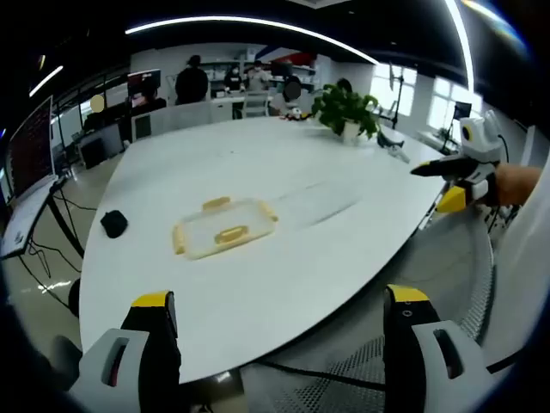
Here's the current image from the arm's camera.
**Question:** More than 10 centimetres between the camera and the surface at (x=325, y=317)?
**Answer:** Yes

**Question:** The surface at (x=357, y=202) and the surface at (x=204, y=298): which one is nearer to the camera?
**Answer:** The surface at (x=204, y=298)

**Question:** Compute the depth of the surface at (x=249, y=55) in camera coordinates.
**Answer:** 357.2 centimetres

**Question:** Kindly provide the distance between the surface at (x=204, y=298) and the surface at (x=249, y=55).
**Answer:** 539.7 centimetres

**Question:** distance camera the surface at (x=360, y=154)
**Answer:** 73.3 centimetres

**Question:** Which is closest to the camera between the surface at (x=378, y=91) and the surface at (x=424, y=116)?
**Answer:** The surface at (x=424, y=116)

